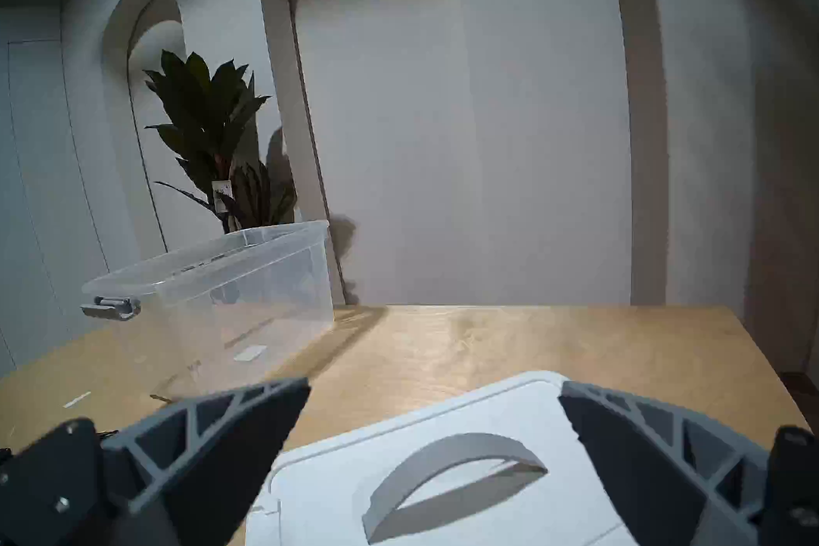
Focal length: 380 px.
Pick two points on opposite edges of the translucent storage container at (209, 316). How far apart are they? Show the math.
Physical size ~ 27.1 cm
Edges: (121, 346), (328, 280)
Size in the image = sqrt((328 - 121)**2 + (346 - 280)**2) = 217 px
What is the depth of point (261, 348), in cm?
44.9
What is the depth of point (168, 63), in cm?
116.2
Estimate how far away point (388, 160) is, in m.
1.61
